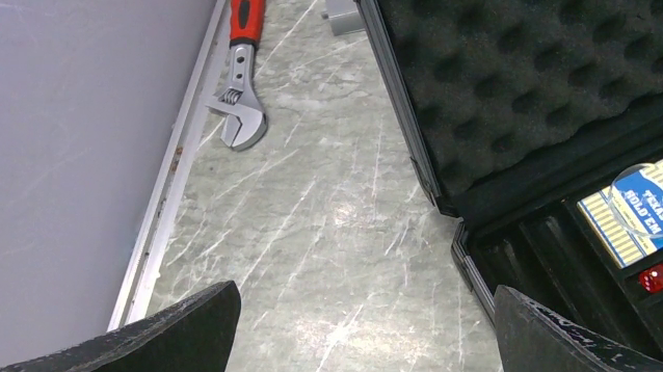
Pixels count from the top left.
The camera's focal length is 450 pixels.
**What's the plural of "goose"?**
Geese

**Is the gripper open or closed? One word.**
Open

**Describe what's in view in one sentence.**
A wrist camera looks down at a grey marbled surface with an adjustable wrench lying on it and an open black case with a foam-lined lid on the right.

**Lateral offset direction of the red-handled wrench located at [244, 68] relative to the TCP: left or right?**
Left.

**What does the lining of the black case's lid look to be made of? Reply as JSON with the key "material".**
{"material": "foam"}

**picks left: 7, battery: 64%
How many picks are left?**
7 picks

